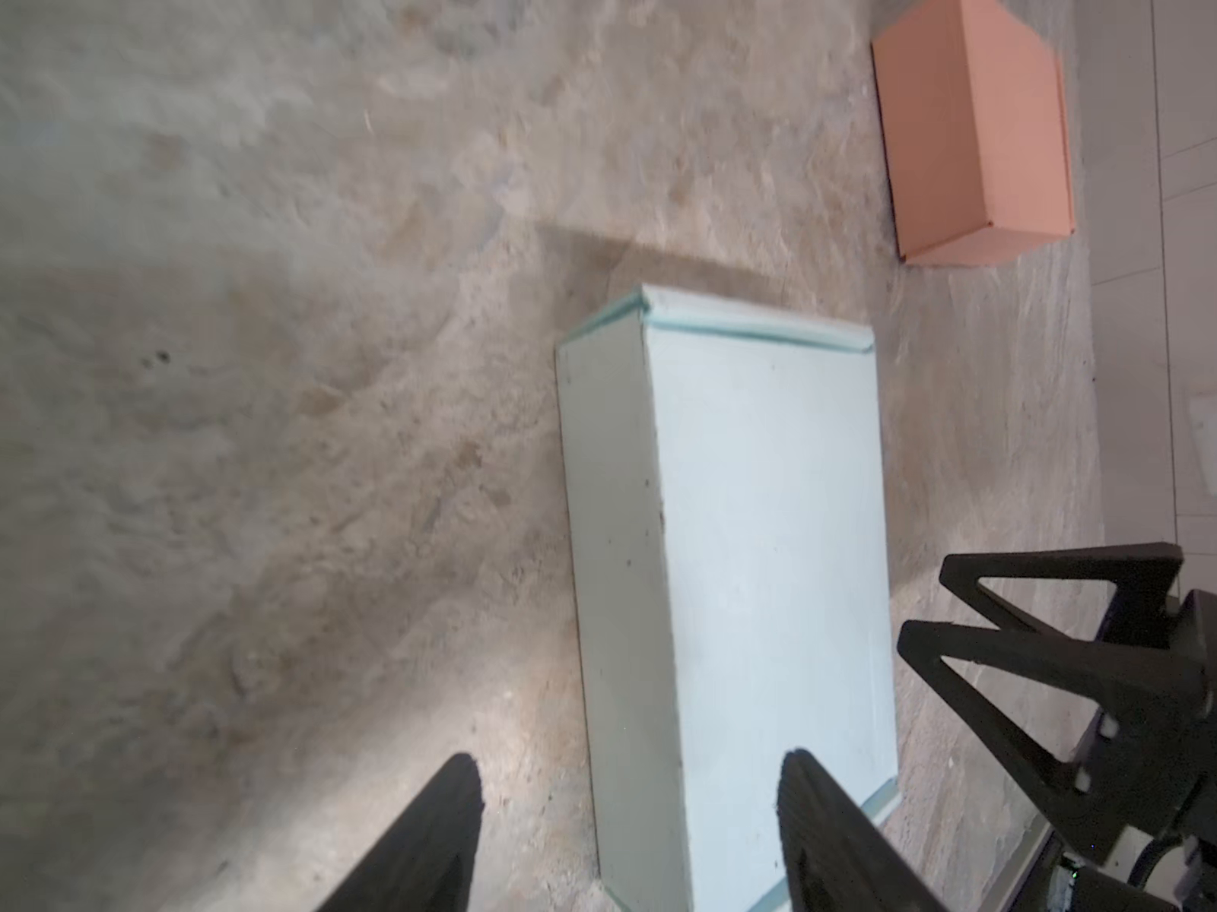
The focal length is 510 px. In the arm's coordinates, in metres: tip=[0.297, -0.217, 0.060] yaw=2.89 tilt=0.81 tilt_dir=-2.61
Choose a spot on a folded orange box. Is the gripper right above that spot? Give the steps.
Folded orange box: at (974, 134)
Spot straight below the gripper: (503, 701)
Error right in the picture ≈ 0.201 m
Error up in the picture ≈ 0.209 m
Picture right, in the arm's axes = (cos(yaw), sin(yaw)) = (cos(2.89), sin(2.89)) = (-0.969, 0.249)
Picture up, in the arm's axes = (-sin(yaw), cos(yaw)) = (-0.249, -0.969)
Move = error right * picture right + error up * picture up = 0.201 * (-0.969, 0.249) + 0.209 * (-0.249, -0.969) = (-0.247, -0.152) m
Target = tip + move = (0.297, -0.217) + (-0.247, -0.152) = (0.050, -0.369) m
Distance to move = sqrt((-0.247)^2 + (-0.152)^2) = 0.290 m
Lined up (within 0.02 m)? 0.290 >= 0.02, so no
